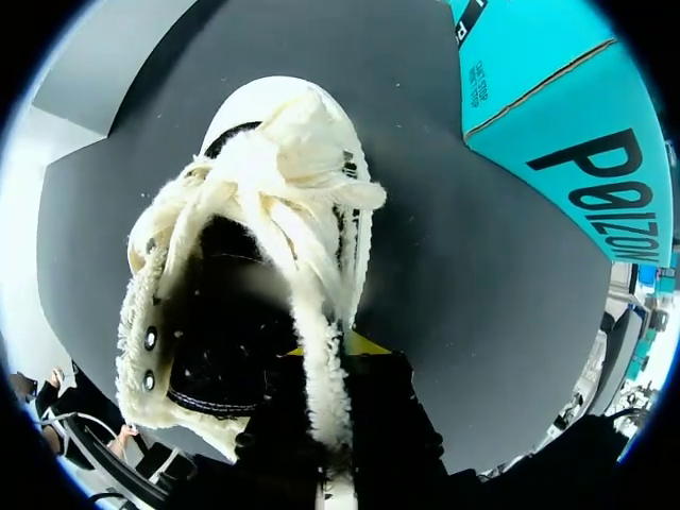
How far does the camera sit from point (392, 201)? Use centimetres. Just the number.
14.0
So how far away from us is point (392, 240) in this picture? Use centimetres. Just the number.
14.2
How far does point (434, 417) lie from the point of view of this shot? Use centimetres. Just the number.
15.3
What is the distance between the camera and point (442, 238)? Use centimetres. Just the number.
14.3
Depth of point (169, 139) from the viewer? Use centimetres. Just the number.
13.0
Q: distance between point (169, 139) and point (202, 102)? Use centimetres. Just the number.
4.2
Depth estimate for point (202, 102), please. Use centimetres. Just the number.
12.9
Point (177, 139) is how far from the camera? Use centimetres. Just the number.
13.0
